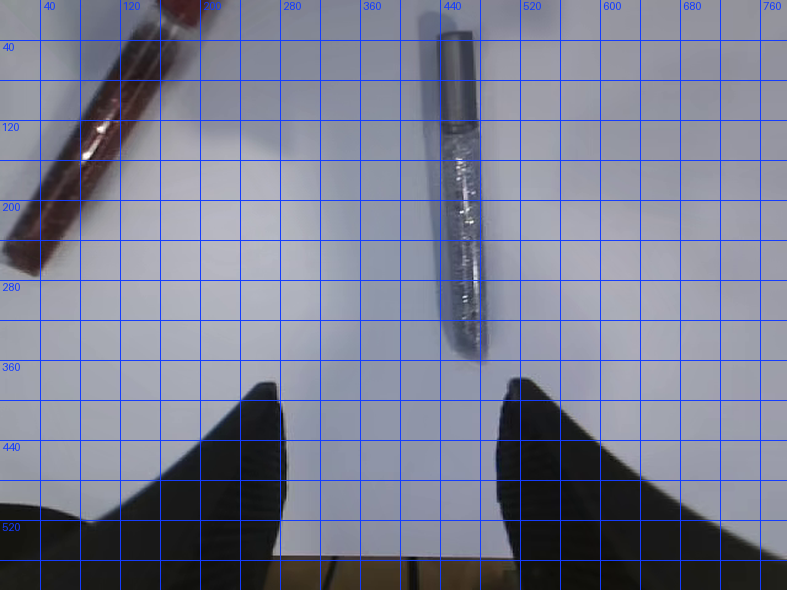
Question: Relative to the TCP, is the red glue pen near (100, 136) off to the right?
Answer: nope

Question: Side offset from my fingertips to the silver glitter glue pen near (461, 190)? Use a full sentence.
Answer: The lateral offset of the silver glitter glue pen near (461, 190) from the gripper fingertips is 2.9 cm right.

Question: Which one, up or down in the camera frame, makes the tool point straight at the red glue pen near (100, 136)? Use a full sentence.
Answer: Per the wrist feed, pointing the jaws at the red glue pen near (100, 136) needs a move up.

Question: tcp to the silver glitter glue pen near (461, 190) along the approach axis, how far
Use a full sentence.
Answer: To be level with the silver glitter glue pen near (461, 190), the gripper must still advance 11.5 cm.

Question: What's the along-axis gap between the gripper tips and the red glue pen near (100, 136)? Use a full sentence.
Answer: The forward distance from the fingertips along the gripper's axis to the red glue pen near (100, 136) is 9.5 cm.

